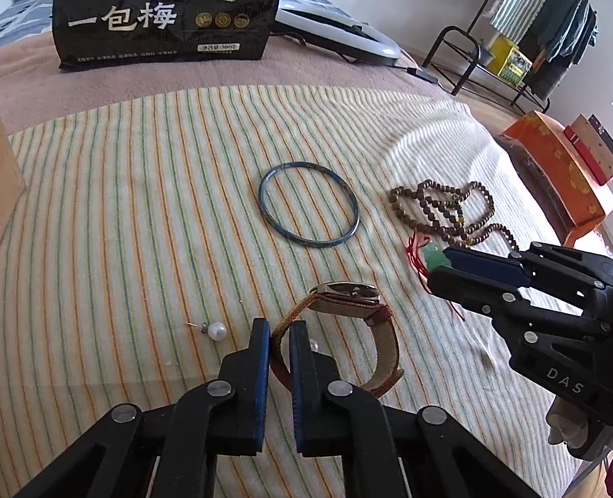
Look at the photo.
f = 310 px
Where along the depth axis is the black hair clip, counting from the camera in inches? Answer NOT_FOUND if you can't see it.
NOT_FOUND
Distance, pixel column 307, row 52 to the watch at column 346, row 295 in inches? Answer NOT_FOUND if you can't see it.
about 13.9 inches
Give a pixel on a striped cloth, and its distance along the optical axis in inches. Answer NOT_FOUND if you can't see it.
column 127, row 236, 5.7 inches
